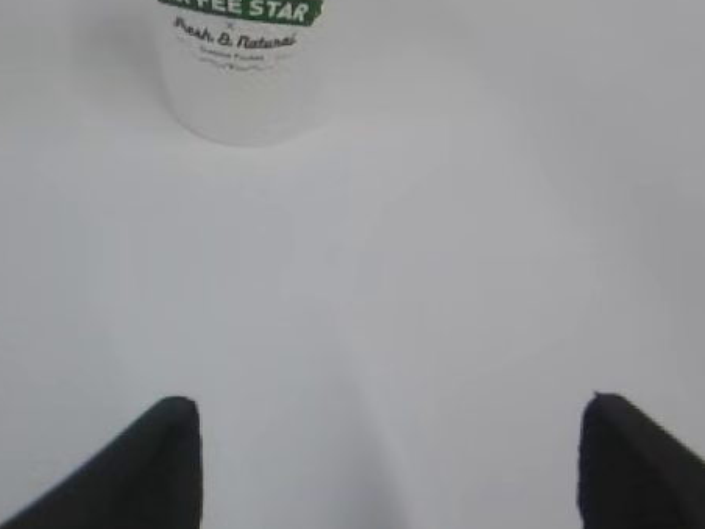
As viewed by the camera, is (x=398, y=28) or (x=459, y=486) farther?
(x=398, y=28)

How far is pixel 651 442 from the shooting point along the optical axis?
9.9cm

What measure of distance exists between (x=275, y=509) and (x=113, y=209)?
11.8 cm

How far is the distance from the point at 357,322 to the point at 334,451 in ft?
0.147

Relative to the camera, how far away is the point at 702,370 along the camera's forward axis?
238 mm

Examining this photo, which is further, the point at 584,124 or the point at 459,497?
the point at 584,124

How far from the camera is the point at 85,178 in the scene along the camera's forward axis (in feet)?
0.872

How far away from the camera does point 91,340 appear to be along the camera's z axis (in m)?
0.221

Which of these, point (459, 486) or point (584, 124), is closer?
point (459, 486)

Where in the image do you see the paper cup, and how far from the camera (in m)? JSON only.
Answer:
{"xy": [240, 28], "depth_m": 0.247}

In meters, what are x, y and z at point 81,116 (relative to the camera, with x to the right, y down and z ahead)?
(-0.100, -0.055, 0.289)

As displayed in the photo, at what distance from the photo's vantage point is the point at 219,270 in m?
0.244

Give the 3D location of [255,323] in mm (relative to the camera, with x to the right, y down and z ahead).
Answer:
(-29, 18, 232)

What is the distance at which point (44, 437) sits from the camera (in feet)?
0.656

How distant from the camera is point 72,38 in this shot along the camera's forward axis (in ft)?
1.053

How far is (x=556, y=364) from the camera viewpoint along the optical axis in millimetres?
233

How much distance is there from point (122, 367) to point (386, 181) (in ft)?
0.384

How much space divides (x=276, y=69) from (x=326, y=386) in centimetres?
11.3
